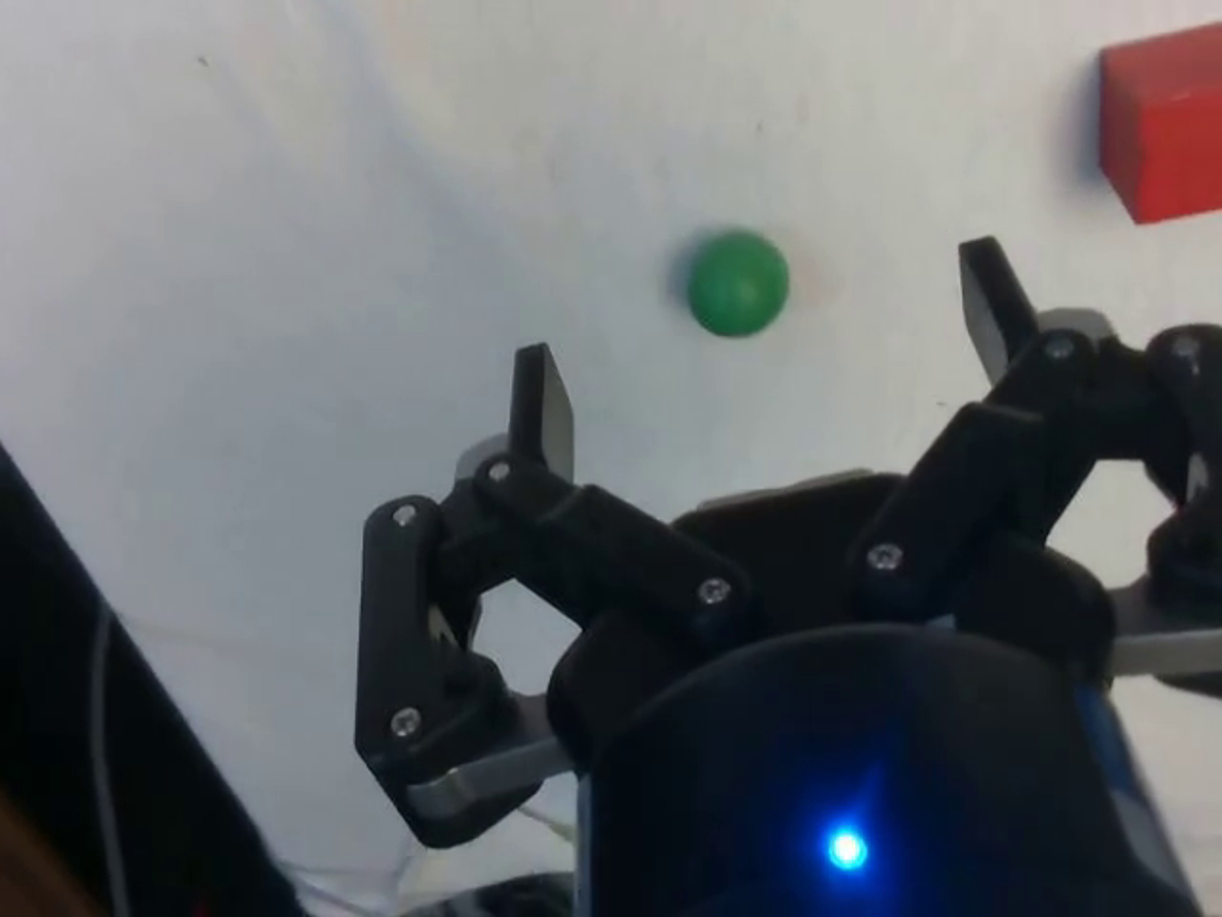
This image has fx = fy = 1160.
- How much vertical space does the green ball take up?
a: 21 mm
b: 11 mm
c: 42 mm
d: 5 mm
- c: 42 mm
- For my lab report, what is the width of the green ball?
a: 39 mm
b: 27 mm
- a: 39 mm
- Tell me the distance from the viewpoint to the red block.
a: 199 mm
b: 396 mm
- b: 396 mm
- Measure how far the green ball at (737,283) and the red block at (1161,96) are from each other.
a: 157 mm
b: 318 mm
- a: 157 mm
